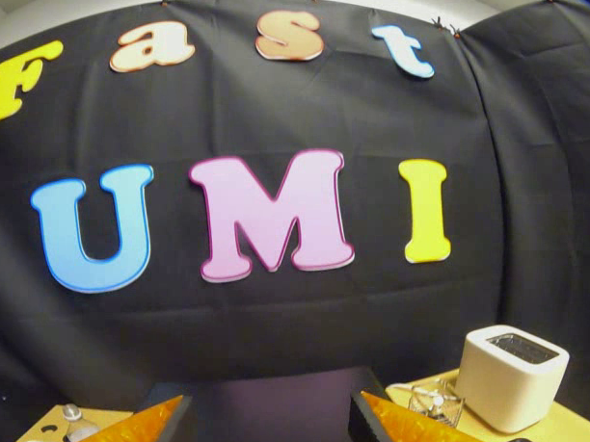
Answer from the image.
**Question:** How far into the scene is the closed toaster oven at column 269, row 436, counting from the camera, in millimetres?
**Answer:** 239 millimetres.

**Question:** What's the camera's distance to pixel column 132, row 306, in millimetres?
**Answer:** Depth: 625 millimetres.

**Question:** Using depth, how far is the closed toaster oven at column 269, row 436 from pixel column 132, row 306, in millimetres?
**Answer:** About 521 millimetres apart.

